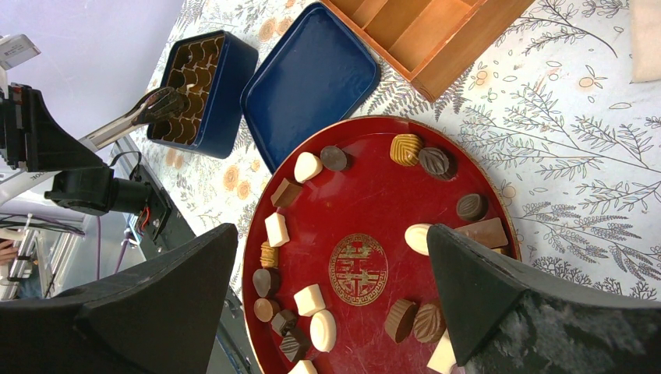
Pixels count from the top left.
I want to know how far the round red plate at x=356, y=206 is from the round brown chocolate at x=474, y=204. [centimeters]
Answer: 12cm.
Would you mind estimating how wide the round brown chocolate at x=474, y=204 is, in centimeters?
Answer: 2cm.
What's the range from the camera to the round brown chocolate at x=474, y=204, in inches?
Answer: 10in.
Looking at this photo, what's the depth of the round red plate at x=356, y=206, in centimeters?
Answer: 35cm.
